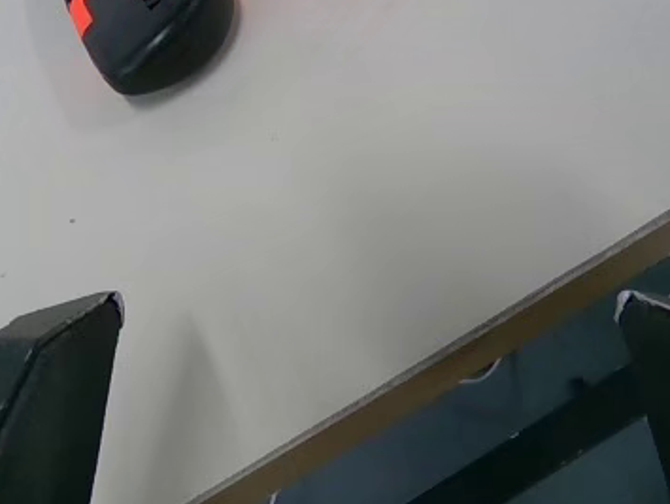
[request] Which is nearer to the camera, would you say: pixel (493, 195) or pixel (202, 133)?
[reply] pixel (493, 195)
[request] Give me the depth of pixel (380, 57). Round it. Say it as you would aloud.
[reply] fifteen centimetres
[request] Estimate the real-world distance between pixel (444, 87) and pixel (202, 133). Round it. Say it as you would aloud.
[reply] five centimetres
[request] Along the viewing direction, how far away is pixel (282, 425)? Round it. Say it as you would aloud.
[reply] twelve centimetres
